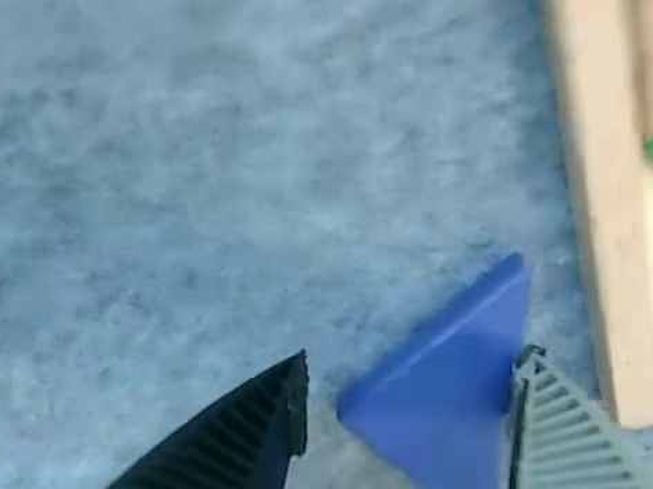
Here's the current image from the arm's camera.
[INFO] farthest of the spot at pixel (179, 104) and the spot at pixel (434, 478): spot at pixel (434, 478)
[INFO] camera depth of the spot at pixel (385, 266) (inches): 5
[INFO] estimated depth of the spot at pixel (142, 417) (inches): 5
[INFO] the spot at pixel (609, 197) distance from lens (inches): 4
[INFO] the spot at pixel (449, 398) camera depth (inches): 5
